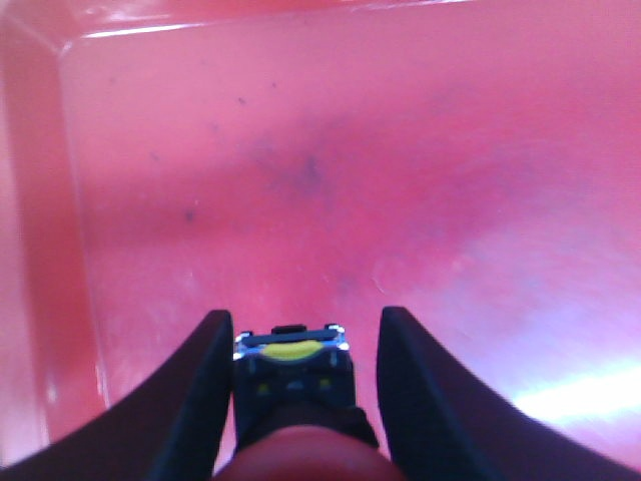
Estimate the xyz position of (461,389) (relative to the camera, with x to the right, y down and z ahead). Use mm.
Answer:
(25, 29, 83)

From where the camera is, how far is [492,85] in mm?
224

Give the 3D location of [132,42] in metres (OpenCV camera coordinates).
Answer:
(-0.070, -0.069, 0.197)

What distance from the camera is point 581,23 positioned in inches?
9.21

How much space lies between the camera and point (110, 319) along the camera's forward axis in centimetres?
19.1

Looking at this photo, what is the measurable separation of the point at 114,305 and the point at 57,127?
7.2 cm

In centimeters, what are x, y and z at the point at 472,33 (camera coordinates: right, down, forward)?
(7.2, -8.2, 22.4)

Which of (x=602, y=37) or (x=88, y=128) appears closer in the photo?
(x=88, y=128)

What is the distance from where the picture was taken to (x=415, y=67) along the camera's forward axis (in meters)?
0.218

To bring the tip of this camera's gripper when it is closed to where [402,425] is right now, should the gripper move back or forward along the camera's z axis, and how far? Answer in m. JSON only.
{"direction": "back", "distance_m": 0.024}

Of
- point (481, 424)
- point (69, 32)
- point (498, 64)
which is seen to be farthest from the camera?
point (498, 64)

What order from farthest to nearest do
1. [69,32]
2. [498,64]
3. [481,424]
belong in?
[498,64] > [69,32] > [481,424]

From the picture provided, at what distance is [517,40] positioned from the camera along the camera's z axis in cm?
22.7

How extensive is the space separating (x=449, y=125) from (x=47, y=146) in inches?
6.48

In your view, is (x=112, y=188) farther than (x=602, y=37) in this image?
No

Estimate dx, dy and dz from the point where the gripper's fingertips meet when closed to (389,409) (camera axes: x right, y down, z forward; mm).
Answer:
(17, 11, -14)

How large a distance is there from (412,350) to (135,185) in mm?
139

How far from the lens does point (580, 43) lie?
0.233 metres

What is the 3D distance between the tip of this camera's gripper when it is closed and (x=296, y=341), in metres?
0.006

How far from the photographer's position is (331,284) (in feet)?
0.674

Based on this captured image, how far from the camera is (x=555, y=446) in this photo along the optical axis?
0.219 feet

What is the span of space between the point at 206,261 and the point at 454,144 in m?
0.118

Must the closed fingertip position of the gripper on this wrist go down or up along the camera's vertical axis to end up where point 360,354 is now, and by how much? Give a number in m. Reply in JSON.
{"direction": "down", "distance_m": 0.026}

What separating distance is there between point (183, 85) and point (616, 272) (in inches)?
8.18

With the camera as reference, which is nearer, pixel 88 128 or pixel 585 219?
pixel 88 128

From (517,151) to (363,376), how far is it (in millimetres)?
120

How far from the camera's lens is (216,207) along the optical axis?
200 millimetres
